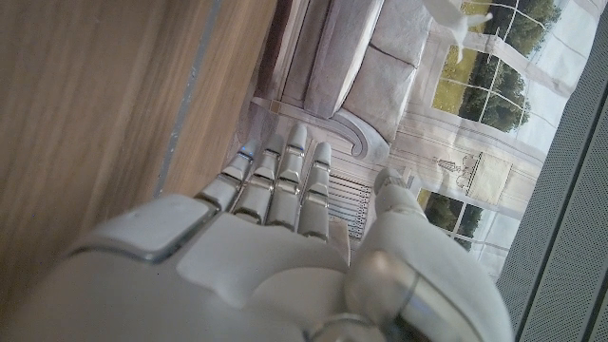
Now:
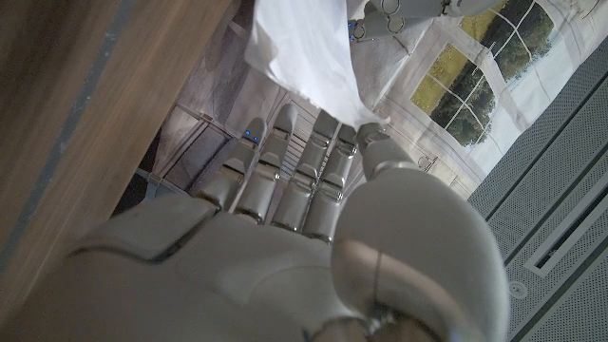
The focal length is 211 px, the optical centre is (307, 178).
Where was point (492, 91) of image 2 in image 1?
[515, 70]
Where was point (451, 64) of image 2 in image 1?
[462, 61]
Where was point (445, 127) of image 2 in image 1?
[478, 120]
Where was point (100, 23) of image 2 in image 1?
[167, 126]
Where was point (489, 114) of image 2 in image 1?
[522, 92]
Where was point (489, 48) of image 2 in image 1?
[496, 34]
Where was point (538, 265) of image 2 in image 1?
out of view
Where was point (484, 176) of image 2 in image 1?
[543, 156]
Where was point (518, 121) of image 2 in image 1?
[557, 88]
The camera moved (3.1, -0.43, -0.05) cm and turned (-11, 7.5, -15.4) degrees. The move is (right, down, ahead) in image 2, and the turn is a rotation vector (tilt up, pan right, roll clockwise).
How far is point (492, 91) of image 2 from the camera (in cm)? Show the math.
In image 1: (515, 70)
Lens distortion: small, but non-square pixels can throw off triangulation
Estimated depth ≈ 57.5 cm
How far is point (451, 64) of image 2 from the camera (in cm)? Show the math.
In image 1: (462, 61)
Lens distortion: small, but non-square pixels can throw off triangulation
Estimated depth ≈ 53.5 cm
